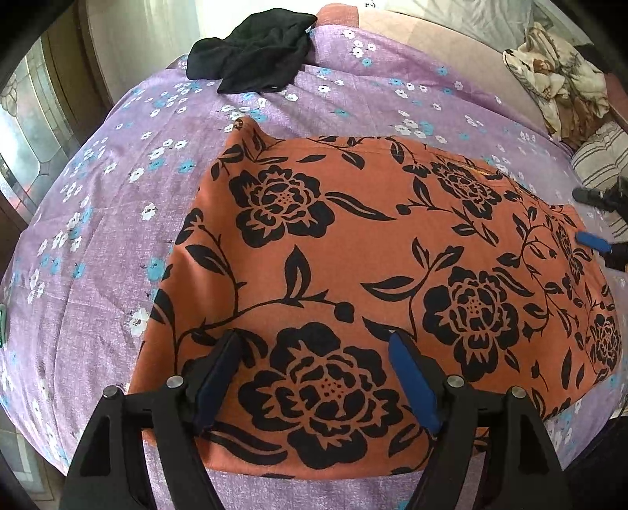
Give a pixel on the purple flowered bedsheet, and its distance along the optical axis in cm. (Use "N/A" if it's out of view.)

column 118, row 220, 18 centimetres

